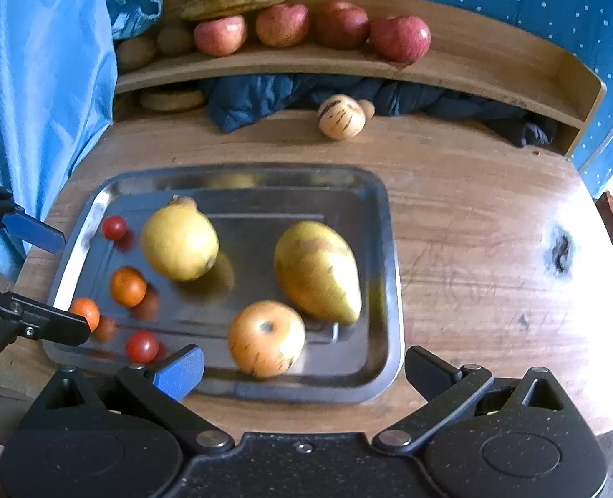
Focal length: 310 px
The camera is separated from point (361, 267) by 9.5 inches.
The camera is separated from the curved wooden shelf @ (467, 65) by 12.3 inches.
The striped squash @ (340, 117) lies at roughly 11.4 inches from the camera.
